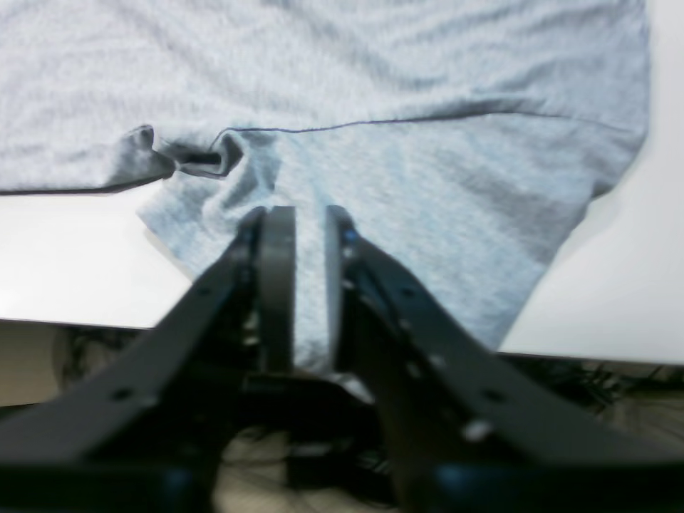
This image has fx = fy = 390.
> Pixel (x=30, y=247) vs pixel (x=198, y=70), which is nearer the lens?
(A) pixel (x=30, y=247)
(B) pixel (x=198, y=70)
(A)
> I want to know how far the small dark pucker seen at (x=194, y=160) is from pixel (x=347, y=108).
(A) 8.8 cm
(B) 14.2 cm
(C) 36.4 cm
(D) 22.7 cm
(A)
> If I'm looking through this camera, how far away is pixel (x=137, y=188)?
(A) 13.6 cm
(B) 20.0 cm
(B)
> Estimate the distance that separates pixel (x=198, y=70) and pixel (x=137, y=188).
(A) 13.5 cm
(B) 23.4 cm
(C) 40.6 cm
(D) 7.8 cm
(D)
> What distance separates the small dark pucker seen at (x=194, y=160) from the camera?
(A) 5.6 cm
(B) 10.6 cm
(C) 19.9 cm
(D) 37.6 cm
(C)
